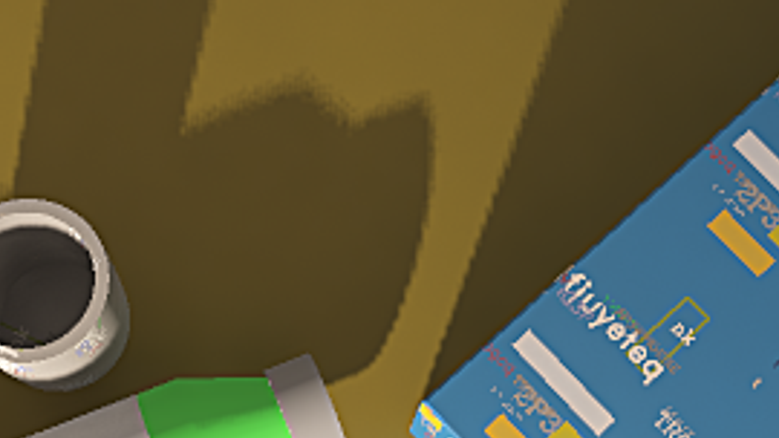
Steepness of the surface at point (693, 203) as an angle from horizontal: 0°
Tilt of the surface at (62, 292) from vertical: 90°
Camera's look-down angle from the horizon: 76°
